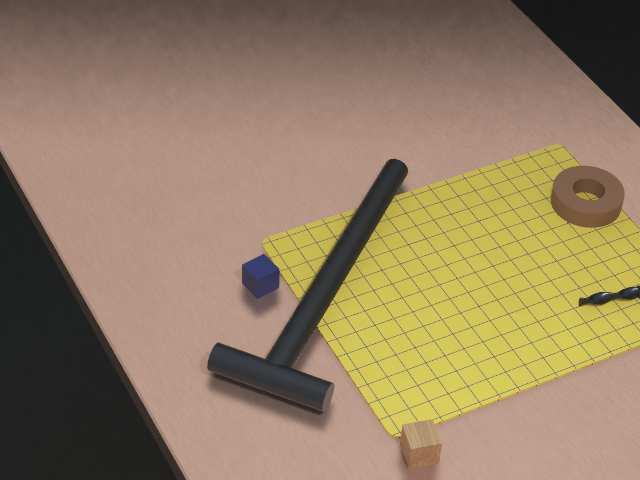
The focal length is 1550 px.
<question>Tell me how far into the scene the cube seen at (420, 443) sits, measured from the camera.</question>
<answer>1.29 meters</answer>
<question>Between the cube seen at (420, 443) and the point at (598, 16), how far is it?</question>
<answer>1.91 meters</answer>
<question>Measure how far the point at (536, 359) and the point at (325, 165) are from each other.</question>
<answer>0.32 meters</answer>
<question>What's the extra depth of the point at (633, 107) beyond the point at (58, 221)?</question>
<answer>1.34 meters</answer>
<question>What depth does the camera see the point at (598, 16) at?</question>
<answer>3.04 meters</answer>
